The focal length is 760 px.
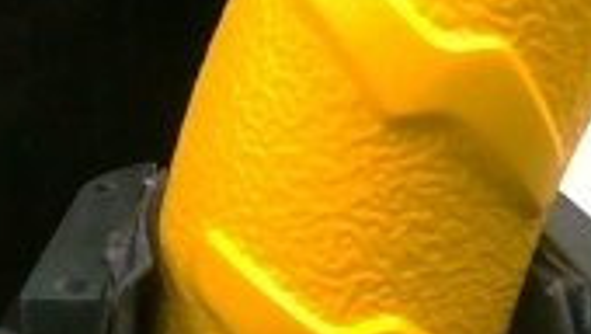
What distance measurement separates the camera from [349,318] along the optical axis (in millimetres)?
68

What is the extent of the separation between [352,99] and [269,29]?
0.01m

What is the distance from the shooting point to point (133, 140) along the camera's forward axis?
4.122ft

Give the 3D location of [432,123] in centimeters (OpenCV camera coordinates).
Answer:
(1.2, -0.4, 6.5)

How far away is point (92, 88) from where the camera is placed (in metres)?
1.18

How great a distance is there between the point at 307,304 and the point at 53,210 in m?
1.18

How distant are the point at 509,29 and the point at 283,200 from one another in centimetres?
2.4

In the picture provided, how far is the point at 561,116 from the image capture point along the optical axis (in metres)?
0.07

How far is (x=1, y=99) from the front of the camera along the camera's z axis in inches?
42.61

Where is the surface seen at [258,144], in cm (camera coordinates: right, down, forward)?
(-0.3, -0.2, 6.9)

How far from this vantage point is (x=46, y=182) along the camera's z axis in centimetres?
115.9

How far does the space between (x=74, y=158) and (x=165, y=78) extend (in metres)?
0.21

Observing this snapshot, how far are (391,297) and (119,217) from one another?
0.116ft

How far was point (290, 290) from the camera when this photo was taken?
0.07 metres

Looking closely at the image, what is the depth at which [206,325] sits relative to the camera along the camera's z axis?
73 mm

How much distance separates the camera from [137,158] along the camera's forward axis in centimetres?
126.9

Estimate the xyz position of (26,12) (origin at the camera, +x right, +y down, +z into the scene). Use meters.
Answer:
(-0.392, -0.224, 1.077)
